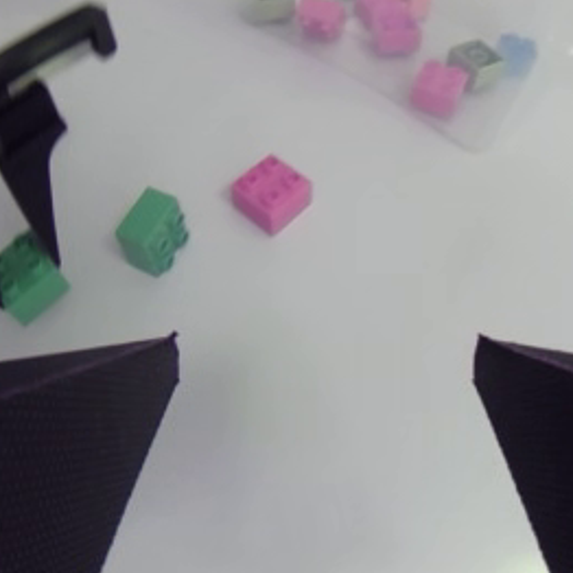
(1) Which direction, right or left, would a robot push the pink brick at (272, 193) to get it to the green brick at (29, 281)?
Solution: left
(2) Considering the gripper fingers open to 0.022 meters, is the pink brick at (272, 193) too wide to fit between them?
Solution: Yes.
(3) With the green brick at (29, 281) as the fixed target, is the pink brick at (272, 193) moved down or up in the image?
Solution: down
